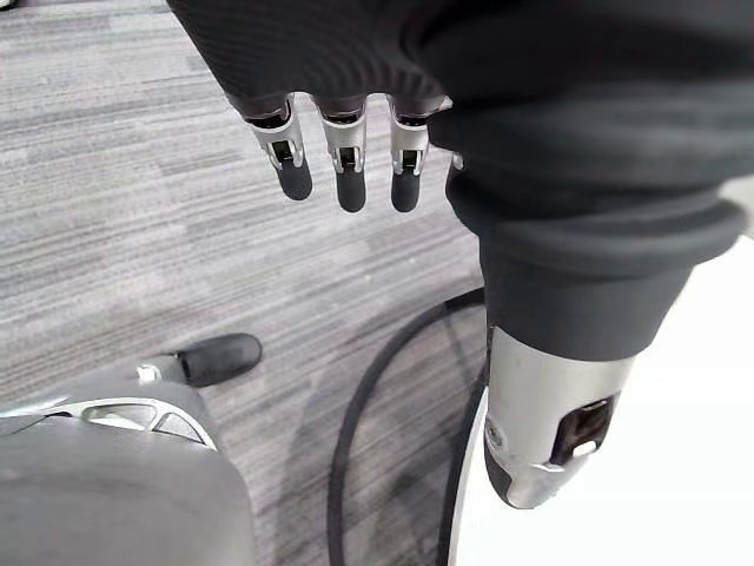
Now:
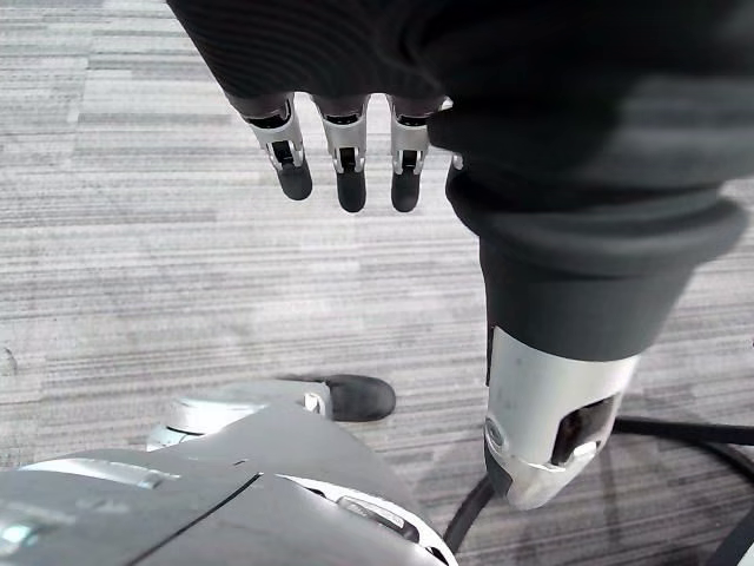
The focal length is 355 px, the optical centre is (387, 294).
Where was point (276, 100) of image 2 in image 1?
on the gripper
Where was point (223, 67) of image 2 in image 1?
on the gripper
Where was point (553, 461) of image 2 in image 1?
on the gripper
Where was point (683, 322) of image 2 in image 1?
hidden
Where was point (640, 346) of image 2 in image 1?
on the gripper
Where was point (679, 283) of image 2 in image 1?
on the gripper
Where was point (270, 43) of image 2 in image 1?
on the gripper
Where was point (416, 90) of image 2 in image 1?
on the gripper
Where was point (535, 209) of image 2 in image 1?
on the gripper
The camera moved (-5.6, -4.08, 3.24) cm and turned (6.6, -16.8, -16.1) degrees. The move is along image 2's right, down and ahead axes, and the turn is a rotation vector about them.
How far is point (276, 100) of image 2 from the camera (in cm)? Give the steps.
Match in image 1: it moves with the camera, so can't triangulate
Estimated depth ≈ 10.5 cm
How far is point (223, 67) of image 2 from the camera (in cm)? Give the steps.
Match in image 1: it moves with the camera, so can't triangulate
Estimated depth ≈ 8.3 cm
